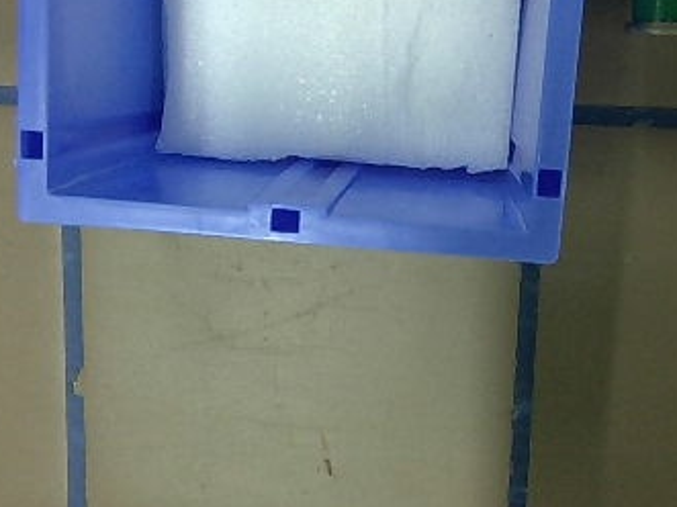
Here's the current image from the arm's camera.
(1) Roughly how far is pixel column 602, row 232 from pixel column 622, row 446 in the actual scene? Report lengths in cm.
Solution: 11.6 cm.
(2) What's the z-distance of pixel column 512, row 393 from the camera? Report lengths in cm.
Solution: 49.8 cm.
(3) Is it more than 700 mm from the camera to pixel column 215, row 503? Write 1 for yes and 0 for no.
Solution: 0
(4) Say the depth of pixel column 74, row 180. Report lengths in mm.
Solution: 377 mm.
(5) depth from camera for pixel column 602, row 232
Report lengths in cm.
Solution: 47.6 cm.
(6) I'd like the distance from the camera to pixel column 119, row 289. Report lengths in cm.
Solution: 50.9 cm.
